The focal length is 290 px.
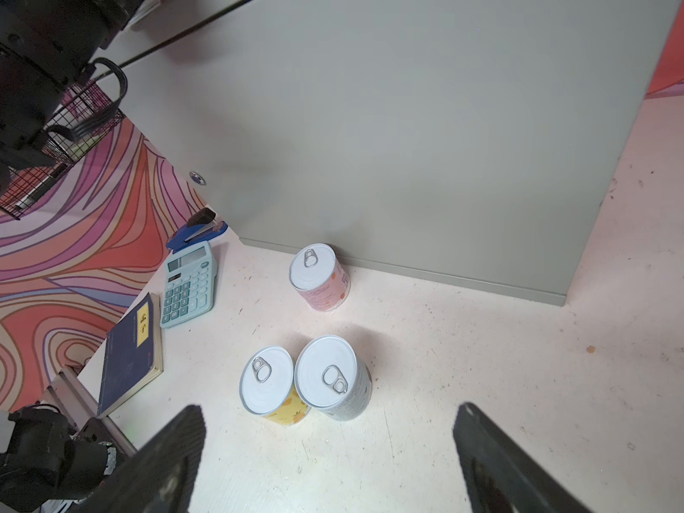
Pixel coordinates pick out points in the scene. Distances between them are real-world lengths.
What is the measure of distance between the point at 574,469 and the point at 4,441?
57.9 centimetres

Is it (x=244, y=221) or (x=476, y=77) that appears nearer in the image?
(x=476, y=77)

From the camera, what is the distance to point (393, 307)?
1.303ft

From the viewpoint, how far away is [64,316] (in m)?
0.593

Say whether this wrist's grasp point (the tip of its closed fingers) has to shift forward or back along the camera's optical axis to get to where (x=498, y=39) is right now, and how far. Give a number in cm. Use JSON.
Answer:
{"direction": "forward", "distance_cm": 6.9}

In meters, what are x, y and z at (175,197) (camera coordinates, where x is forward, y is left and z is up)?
(0.756, 0.451, 0.149)

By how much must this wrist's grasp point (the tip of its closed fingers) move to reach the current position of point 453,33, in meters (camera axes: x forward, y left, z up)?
(0.074, -0.070, 0.171)

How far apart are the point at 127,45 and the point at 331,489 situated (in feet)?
1.573

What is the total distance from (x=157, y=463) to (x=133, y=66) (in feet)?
1.254

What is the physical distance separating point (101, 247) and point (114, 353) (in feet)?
0.792

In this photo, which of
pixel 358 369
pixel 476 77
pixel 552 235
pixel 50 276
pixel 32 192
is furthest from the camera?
pixel 50 276

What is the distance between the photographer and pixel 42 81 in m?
0.176

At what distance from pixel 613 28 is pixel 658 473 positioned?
0.301 metres

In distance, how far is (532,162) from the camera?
0.694 feet

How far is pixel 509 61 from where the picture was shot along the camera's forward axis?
0.555 ft

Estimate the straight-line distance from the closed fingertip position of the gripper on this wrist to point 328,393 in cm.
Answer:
22.4

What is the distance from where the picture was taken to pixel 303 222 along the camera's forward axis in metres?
0.424

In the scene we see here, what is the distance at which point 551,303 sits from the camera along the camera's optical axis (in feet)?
1.077

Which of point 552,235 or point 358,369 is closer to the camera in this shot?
point 552,235

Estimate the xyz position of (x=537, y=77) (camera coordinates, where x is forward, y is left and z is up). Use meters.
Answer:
(0.170, -0.111, 0.096)

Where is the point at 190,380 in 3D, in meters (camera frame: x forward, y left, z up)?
(0.454, 0.245, -0.187)

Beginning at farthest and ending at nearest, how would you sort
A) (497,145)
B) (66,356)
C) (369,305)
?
(66,356) > (369,305) > (497,145)

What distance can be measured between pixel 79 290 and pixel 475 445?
812mm

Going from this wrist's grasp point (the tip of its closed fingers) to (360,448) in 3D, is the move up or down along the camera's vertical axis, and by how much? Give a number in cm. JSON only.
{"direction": "down", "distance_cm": 14.8}

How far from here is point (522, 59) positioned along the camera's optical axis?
166mm

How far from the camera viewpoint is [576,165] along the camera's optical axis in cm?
20.1

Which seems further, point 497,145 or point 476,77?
point 497,145
